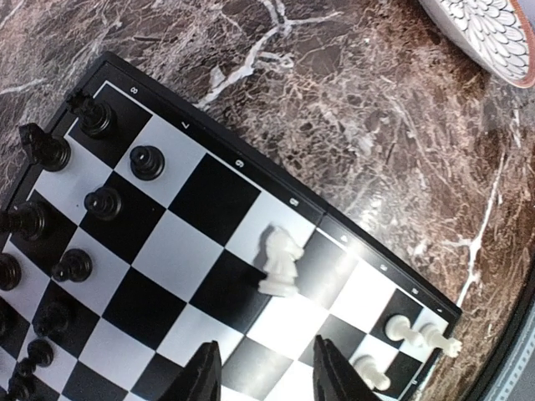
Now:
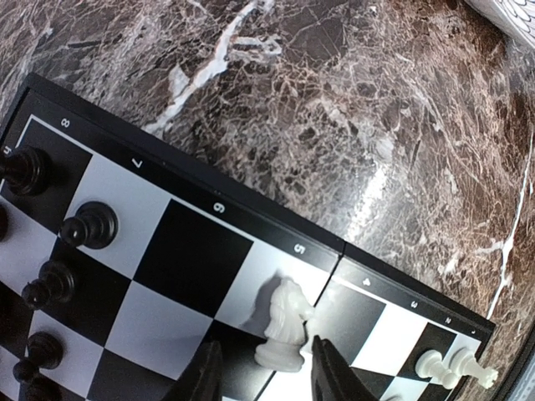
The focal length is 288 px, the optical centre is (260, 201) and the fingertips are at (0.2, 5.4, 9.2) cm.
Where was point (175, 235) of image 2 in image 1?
[205, 178]
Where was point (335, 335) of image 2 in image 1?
[317, 278]
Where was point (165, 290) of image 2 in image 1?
[191, 220]
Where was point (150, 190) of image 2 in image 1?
[192, 145]
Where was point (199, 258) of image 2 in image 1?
[220, 198]
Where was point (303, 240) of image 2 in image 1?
[297, 196]
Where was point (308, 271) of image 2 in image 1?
[299, 221]
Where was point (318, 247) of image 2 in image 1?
[308, 203]
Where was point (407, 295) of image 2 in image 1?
[378, 257]
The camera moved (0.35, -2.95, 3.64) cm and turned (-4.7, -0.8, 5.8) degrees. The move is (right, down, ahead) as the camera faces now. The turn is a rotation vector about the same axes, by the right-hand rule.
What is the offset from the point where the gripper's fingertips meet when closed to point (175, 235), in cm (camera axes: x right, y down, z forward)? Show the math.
Same point in image 1: (205, 178)
Lens distortion: small
Corrected for the turn = (205, 178) rotated by (4.7, 0.8, -5.8) degrees = (205, 160)
Parallax in y = 160 - 235 = -75 px
Pixels from centre = 160 - 201 = -41 px
Depth = (focal length × move down - pixels from centre × move ahead) / parallax = (288 × (-2.95) - (-41) × 3.64) / (-75) = (-849.6 - (-149.24)) / (-75) = -700.36 / (-75) = 9.3 cm
Right of the camera = (x - centre x) × depth / focal length = (175 - 260) × 9.3 / 288 = -2.7 cm
Down from the camera = (y - centre y) × depth / focal length = (235 - 201) × 9.3 / 288 = 1.1 cm
From the fingertips = (right, down, depth) - fingertips = (-2.7, 1.1, 9.3) - (0.2, 5.4, 9.2) = (-2.9, -4.3, 0.1) cm
If I closed now, would that point be between the fingertips? no
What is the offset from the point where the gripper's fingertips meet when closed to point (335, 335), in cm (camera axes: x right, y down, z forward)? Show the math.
Same point in image 1: (317, 278)
Lens distortion: too large to triangulate
Depth ≈ 10.5 cm
Right of the camera ≈ 3.1 cm
Down from the camera ≈ 5.4 cm
From the fingertips = (right, down, depth) - fingertips = (3.1, 5.4, 10.5) - (0.2, 5.4, 9.2) = (2.9, 0.0, 1.3) cm
If I closed now, would that point be between the fingertips? maybe
